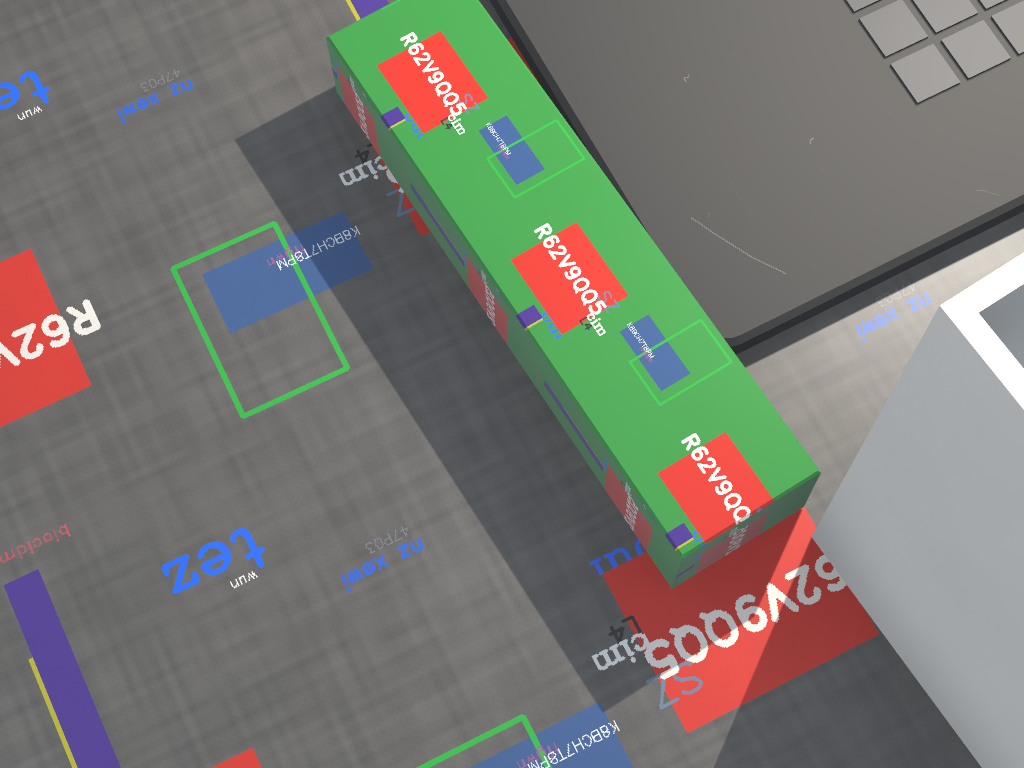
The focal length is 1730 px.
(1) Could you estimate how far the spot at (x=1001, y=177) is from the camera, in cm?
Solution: 53.7 centimetres.
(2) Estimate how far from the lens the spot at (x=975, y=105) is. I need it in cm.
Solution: About 54.7 centimetres from the camera.
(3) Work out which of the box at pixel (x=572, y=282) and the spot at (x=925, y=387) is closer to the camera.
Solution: the spot at (x=925, y=387)
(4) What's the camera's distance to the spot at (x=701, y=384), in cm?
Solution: Estimated at 49.0 centimetres.
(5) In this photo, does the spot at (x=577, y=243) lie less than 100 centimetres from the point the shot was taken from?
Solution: yes
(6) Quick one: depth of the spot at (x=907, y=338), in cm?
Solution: About 53.1 centimetres.
